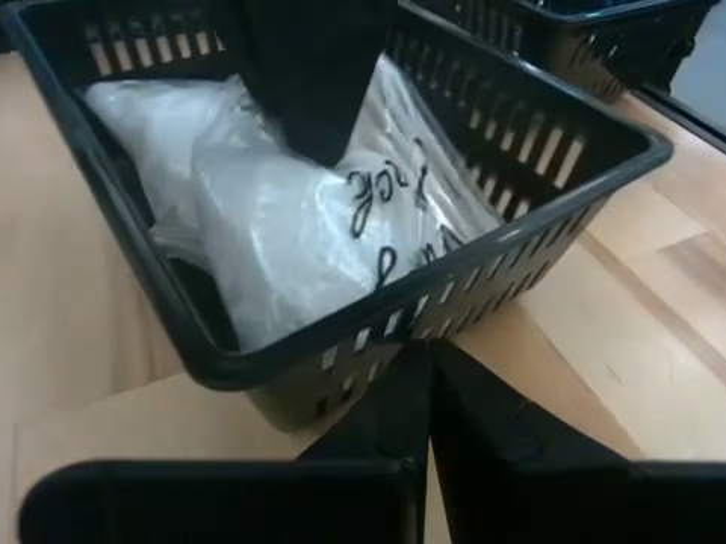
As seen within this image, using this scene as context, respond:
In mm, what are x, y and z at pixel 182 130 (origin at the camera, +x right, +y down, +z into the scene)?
(-48, -38, 133)

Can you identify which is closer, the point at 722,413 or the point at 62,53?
the point at 722,413

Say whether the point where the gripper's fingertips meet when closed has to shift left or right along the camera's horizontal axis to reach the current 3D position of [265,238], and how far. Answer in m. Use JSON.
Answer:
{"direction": "left", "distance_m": 0.036}

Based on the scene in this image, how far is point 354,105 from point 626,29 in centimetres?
14.5

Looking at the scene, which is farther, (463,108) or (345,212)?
(463,108)

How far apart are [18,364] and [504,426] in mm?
126

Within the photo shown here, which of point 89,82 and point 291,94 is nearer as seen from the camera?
point 291,94

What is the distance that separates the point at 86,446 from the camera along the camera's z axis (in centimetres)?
11.5

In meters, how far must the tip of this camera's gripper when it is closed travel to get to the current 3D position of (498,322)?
0.04

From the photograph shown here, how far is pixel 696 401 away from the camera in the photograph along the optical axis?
12.7 cm

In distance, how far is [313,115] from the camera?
106mm

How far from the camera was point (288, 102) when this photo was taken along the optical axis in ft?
0.34

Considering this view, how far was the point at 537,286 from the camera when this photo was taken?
0.15 m

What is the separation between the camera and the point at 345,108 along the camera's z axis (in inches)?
4.30

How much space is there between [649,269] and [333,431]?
0.462 ft

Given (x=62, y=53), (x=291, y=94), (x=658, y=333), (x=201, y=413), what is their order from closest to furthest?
(x=291, y=94) → (x=201, y=413) → (x=658, y=333) → (x=62, y=53)

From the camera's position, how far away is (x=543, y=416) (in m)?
0.07

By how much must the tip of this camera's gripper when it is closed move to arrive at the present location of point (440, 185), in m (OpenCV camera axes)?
(0.005, -0.044, 0.024)

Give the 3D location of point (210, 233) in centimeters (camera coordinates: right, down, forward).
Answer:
(-3.3, -0.8, 10.8)

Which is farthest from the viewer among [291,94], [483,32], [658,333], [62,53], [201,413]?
[483,32]

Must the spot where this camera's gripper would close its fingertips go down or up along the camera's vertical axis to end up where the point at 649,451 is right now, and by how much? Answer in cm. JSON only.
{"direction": "down", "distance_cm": 2.4}

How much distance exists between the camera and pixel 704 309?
5.88 inches

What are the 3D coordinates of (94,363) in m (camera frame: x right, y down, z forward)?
(-0.070, 0.024, 0.131)

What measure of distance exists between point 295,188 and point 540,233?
0.05 metres

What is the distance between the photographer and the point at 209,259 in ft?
0.36

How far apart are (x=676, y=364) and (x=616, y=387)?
2.2cm

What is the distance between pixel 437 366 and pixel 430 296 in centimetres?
1.4
